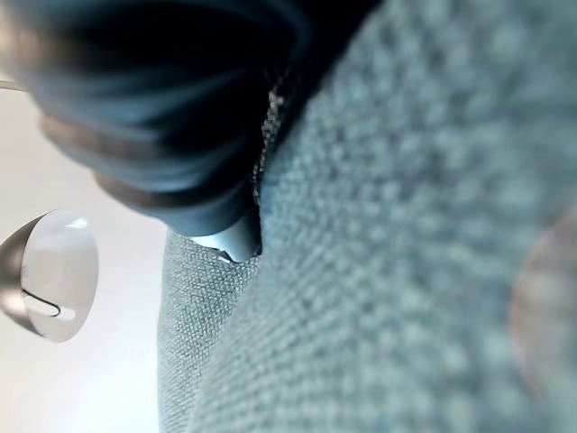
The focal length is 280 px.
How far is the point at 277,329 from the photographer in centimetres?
9.2

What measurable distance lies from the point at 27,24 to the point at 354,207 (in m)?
0.078

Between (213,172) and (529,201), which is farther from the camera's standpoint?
(213,172)

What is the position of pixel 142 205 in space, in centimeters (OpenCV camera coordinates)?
(-4.2, -0.8, 9.1)

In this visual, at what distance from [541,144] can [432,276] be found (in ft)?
0.097

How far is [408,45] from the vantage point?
59 millimetres

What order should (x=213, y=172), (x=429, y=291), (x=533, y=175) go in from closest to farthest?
(x=533, y=175)
(x=429, y=291)
(x=213, y=172)

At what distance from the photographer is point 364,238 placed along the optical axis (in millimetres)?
71

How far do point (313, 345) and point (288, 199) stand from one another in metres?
0.045

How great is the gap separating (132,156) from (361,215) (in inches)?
2.38

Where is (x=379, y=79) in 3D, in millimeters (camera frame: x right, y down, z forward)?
(24, -34, 65)

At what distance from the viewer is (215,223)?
0.100 meters

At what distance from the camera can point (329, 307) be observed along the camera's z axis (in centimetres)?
7.7

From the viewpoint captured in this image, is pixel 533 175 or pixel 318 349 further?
pixel 318 349

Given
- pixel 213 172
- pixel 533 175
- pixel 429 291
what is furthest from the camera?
pixel 213 172

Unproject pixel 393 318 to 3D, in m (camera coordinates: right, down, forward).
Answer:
(0.026, 0.019, 0.062)

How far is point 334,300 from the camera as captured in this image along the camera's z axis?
0.249ft

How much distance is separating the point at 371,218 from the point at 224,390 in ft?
0.265

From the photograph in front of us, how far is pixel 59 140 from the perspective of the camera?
7.9 centimetres

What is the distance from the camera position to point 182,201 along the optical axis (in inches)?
3.42

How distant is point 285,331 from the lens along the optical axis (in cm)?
8.9

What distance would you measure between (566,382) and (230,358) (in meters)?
0.097

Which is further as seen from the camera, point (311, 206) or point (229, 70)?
point (311, 206)
